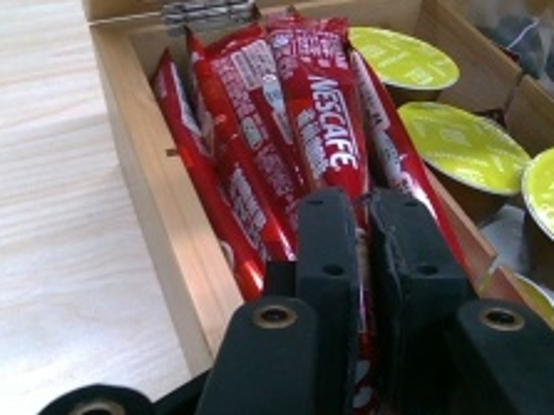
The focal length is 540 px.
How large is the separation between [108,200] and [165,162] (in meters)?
0.097

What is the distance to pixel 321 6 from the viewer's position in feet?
0.748

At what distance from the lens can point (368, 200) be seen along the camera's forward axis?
0.102 m

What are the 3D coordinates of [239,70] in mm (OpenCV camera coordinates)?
(-13, -48, 189)

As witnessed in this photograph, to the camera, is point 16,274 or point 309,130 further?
point 16,274

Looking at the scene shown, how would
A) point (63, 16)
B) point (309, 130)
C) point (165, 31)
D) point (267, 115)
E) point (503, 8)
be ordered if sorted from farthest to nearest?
point (63, 16) > point (503, 8) > point (165, 31) > point (267, 115) > point (309, 130)

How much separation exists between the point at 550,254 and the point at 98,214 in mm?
182

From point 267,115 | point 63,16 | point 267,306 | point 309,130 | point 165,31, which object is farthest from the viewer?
point 63,16

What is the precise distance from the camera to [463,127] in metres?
0.188

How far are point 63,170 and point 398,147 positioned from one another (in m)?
0.174

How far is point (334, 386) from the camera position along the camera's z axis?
0.080 meters

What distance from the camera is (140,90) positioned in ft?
0.600

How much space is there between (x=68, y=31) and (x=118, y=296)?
198 millimetres

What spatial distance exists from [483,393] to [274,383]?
0.024 m

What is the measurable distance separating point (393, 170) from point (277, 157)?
0.038 metres

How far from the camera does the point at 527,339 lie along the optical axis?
0.065 m

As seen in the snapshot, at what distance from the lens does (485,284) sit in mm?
144

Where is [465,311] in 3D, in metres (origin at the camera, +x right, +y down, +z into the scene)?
(0.026, 0.014, 0.071)

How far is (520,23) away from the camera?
23.2 centimetres

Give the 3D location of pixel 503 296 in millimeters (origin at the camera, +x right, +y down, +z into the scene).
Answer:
(60, 24, 140)

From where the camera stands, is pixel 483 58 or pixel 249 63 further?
pixel 483 58

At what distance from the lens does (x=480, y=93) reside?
8.86 inches

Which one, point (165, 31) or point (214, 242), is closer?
point (214, 242)
